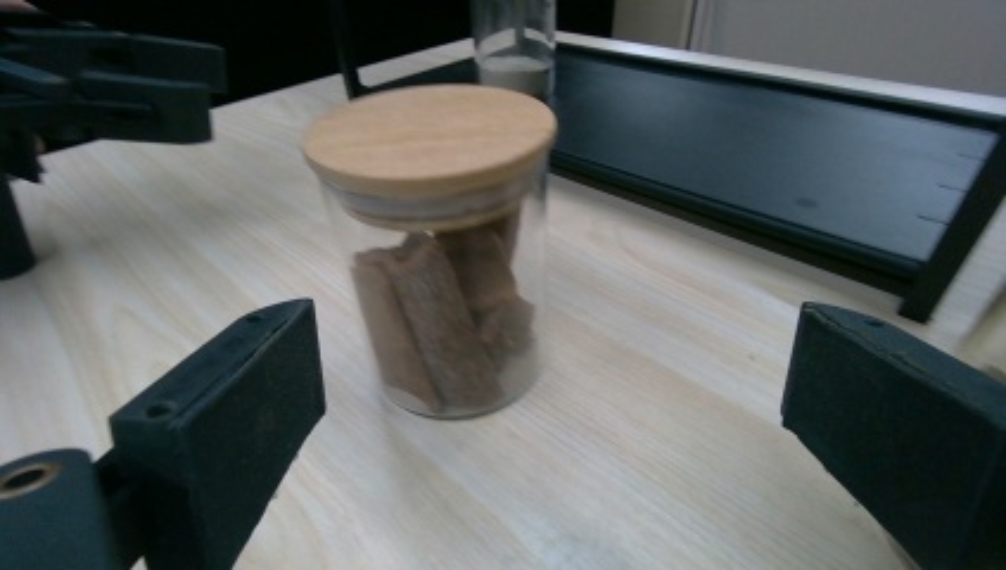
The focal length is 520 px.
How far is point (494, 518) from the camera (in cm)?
14.1
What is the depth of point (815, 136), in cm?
30.8
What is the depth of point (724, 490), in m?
0.145
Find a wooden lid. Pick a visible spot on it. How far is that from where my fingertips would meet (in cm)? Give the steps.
Where the fingertips would meet: pixel (543, 315), depth ≈ 11.2 cm
Wooden lid: pixel (437, 138), depth ≈ 13.1 cm
Ahead = object depth − fingertip depth = 13.1 − 11.2 = 1.9 cm
Right of the fingertips ≈ -2.5 cm
Down from the fingertips ≈ -4.4 cm
Straight-line distance = √(ahead² + right² + down²) = √(1.9² + (-2.5)² + (-4.4)²) = 5.4 cm
